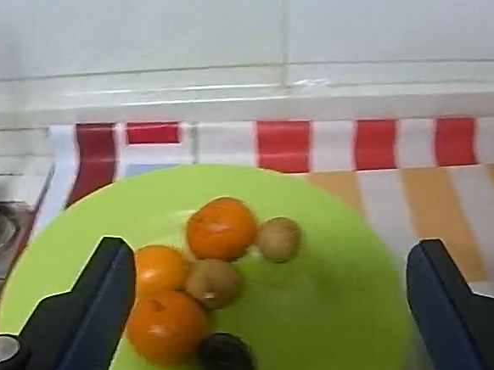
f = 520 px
| the large orange located at x=222, y=228 - width (cm) | 3.9 |
| the green plate depth (cm) | 26.5 |
| depth to the large orange located at x=222, y=228 (cm) | 28.1 |
